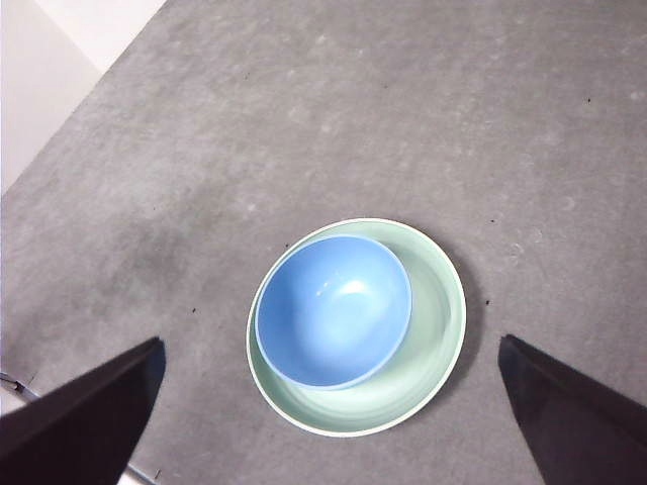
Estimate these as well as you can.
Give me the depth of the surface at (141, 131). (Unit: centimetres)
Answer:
71
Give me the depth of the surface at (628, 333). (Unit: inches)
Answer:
14
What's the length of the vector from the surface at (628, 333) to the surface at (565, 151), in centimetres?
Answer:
18
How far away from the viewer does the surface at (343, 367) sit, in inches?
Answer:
15
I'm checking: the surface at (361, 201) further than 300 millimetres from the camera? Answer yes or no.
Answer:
Yes.
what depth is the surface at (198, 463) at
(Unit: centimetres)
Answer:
40
